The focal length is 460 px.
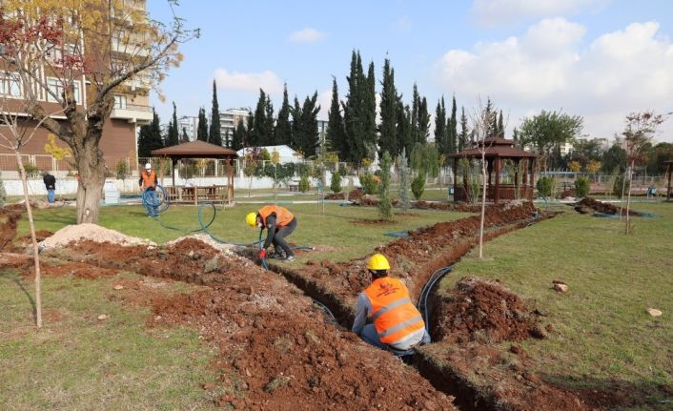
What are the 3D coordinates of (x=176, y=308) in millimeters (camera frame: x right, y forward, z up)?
(-1851, 5352, -1193)

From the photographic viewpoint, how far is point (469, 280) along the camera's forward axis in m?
6.39

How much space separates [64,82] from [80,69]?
4.57 ft

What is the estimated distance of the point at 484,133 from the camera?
9555 mm

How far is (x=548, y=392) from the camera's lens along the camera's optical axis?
11.4 feet

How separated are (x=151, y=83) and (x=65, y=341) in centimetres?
1075

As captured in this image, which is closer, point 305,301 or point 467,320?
point 467,320

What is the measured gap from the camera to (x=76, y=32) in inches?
499

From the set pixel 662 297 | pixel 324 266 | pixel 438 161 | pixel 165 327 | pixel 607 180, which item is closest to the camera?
pixel 165 327

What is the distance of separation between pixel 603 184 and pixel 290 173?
88.9ft

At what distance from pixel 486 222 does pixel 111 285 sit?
11.0 meters

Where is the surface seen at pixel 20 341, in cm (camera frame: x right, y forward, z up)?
(-307, 448, -132)

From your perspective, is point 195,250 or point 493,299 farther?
point 195,250

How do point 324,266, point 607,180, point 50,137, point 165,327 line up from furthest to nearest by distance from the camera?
point 607,180
point 50,137
point 324,266
point 165,327

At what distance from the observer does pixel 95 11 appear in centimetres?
1252

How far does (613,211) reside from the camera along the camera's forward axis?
16.9 meters

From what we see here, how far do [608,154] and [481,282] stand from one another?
63821 mm

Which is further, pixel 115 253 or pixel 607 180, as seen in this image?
pixel 607 180

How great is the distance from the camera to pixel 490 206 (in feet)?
60.8

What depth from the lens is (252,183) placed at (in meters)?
39.3

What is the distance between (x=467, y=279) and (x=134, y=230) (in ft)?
30.3

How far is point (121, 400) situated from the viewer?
3.40m

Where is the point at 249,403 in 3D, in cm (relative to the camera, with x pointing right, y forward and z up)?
(-63, 335, -144)
